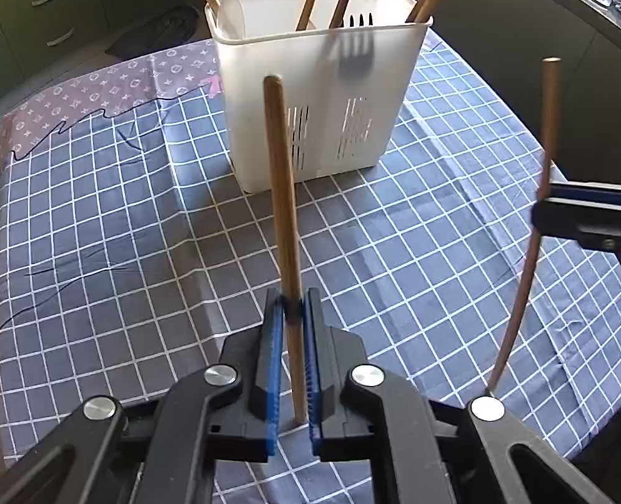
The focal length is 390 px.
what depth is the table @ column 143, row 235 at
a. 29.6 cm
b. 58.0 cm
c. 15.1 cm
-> a.
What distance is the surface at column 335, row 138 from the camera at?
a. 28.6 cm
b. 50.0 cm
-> a.
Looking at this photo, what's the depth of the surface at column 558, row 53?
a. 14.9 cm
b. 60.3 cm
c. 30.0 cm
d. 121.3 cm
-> b.
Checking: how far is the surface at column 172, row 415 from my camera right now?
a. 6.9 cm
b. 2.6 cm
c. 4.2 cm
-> a.
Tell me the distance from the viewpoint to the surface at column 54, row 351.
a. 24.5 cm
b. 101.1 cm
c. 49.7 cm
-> a.
